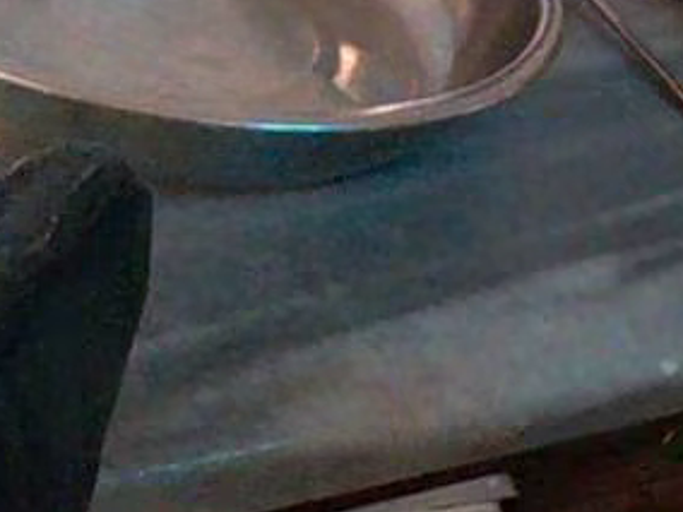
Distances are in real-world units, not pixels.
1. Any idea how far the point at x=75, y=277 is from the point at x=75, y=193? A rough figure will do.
9 mm
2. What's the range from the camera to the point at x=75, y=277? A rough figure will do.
80 mm
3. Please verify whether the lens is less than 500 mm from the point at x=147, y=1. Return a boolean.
True
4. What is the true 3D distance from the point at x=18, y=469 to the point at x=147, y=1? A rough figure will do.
165 mm
